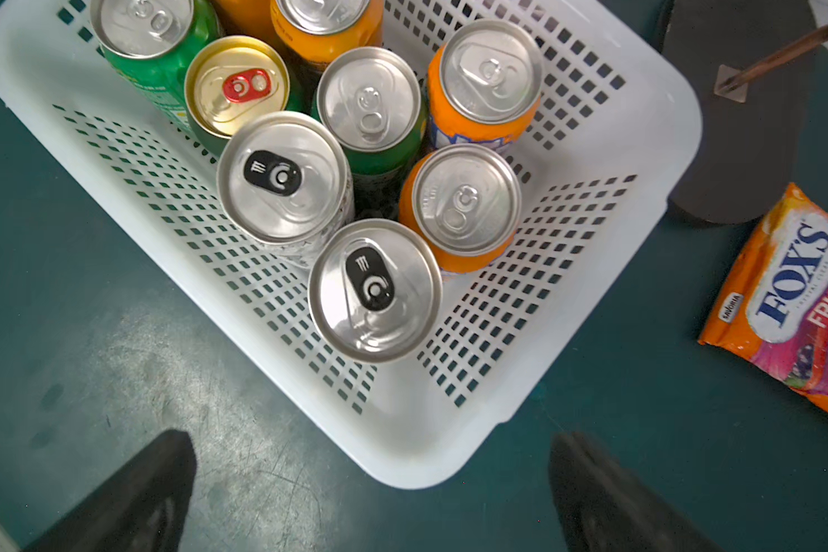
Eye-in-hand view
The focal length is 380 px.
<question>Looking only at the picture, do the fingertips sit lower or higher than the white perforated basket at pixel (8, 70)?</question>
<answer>lower</answer>
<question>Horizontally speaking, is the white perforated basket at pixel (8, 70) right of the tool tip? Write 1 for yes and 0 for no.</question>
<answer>0</answer>
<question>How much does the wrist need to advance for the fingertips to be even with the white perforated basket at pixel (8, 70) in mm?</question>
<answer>167</answer>
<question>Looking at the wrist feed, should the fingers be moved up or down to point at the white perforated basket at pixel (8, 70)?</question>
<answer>up</answer>
